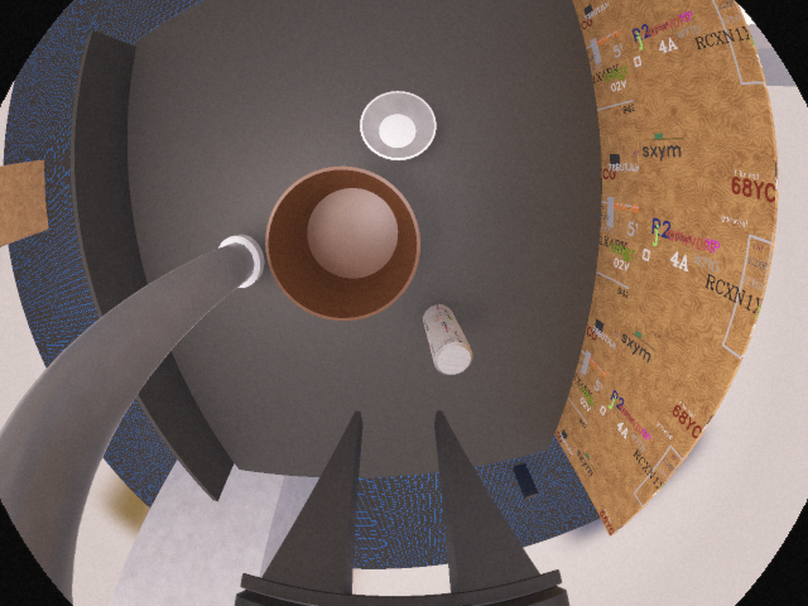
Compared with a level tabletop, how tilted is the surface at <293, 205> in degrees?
roughly 81°
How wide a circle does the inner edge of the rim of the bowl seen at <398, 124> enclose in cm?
roughly 9.7 cm
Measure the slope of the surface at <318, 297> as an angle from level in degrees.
roughly 81°
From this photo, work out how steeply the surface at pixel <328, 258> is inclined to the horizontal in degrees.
roughly 0°
